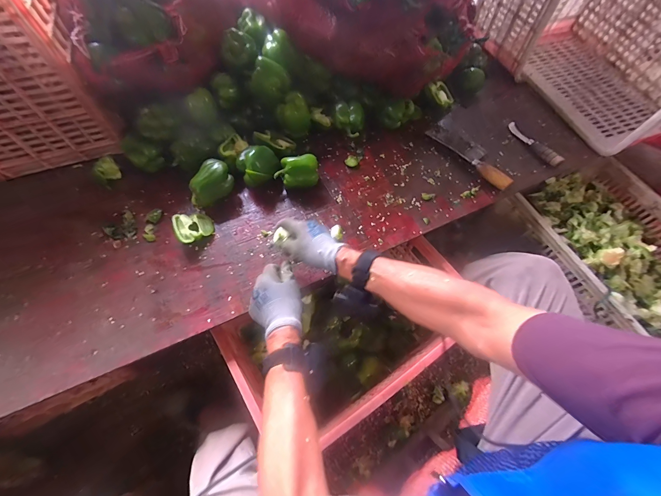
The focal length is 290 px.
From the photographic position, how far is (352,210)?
653 mm

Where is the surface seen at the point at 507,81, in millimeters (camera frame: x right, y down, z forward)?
(529, -498, 856)

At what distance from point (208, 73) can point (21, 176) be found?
48.8cm

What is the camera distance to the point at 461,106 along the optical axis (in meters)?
0.814

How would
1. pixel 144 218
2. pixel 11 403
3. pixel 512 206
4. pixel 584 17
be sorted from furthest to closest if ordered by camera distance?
pixel 584 17
pixel 512 206
pixel 144 218
pixel 11 403

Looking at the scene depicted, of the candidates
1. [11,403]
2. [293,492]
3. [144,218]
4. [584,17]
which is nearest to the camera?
[293,492]

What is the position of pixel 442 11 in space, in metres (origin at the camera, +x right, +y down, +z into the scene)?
(0.252, -0.532, 0.643)

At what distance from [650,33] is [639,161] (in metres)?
0.570

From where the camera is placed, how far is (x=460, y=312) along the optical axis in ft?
1.166

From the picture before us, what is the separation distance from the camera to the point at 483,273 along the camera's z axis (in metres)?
0.634

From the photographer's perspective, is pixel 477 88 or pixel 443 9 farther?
pixel 477 88

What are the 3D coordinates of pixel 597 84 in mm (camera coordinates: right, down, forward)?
(769, -472, 825)

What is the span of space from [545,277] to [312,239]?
1.419 ft

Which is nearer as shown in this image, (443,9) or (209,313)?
(209,313)

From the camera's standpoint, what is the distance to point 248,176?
0.624 metres

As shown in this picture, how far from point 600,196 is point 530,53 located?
1.525 feet

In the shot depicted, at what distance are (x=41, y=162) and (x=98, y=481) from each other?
2.406 ft

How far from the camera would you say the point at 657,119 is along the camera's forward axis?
66.7cm

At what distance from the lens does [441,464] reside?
0.481 meters

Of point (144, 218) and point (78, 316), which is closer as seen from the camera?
point (78, 316)

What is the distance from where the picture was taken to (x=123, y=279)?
54.7 centimetres

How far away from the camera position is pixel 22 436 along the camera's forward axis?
653 millimetres

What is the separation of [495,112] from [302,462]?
0.925 metres
